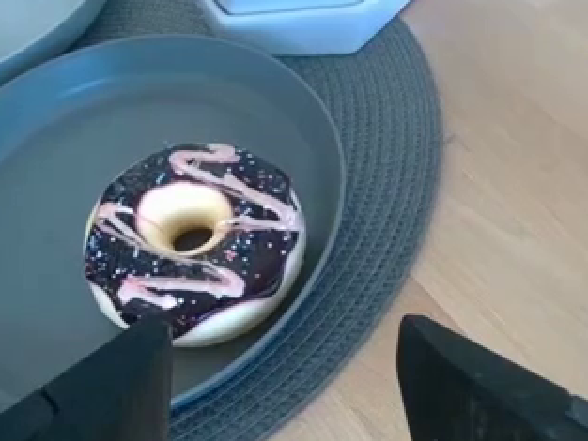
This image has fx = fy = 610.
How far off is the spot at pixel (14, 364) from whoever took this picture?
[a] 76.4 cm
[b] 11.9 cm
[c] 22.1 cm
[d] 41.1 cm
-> c
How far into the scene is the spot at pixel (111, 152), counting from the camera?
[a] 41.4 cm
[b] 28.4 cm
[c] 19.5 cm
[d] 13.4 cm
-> b
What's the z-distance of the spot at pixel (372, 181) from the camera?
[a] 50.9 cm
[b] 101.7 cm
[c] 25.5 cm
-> c
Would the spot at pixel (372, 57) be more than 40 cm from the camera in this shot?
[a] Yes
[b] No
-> b
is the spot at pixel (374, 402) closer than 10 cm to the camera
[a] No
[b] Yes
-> a
